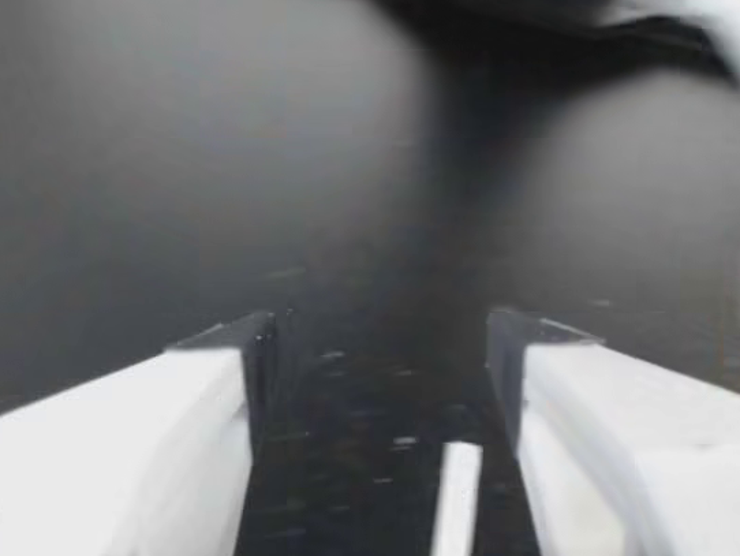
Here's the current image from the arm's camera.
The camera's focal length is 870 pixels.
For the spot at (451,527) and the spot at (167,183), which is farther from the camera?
The spot at (167,183)
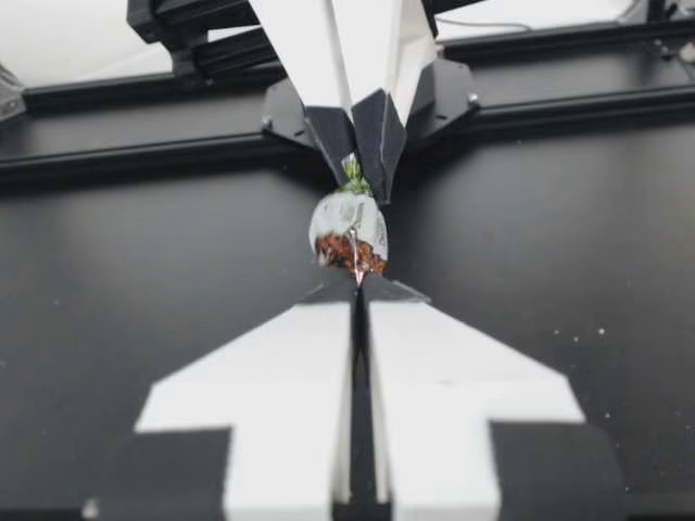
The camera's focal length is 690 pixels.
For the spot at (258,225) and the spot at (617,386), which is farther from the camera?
The spot at (258,225)
